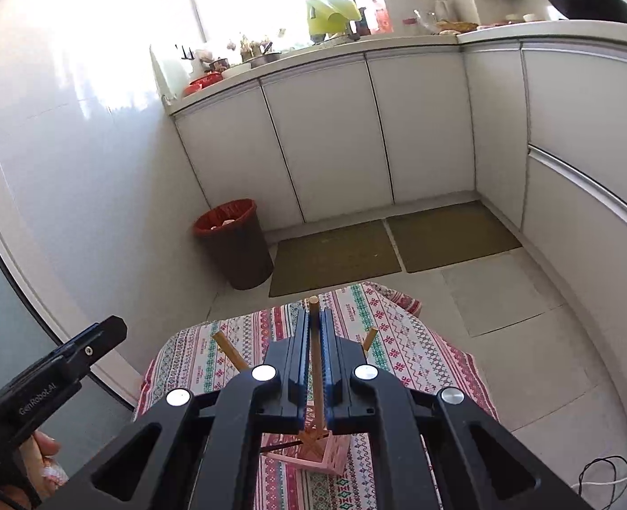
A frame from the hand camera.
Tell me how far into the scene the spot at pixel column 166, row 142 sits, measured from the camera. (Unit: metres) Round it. 0.89 m
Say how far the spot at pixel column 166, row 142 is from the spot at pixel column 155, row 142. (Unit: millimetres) 71 mm
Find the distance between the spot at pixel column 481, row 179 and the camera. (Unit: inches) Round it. 39 in
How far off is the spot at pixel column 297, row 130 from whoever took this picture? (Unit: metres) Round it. 0.98 m
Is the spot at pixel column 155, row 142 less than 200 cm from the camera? yes
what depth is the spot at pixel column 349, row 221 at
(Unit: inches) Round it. 49 in
